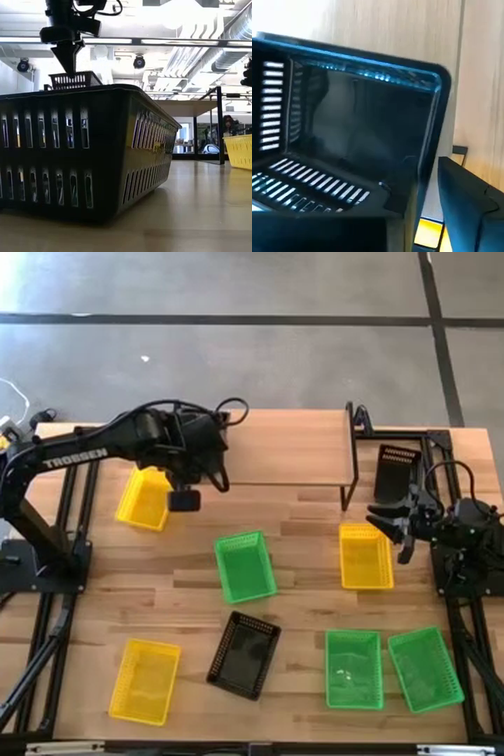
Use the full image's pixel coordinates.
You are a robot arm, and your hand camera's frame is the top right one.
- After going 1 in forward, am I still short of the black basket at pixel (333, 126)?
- yes
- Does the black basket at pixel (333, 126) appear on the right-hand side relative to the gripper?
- no
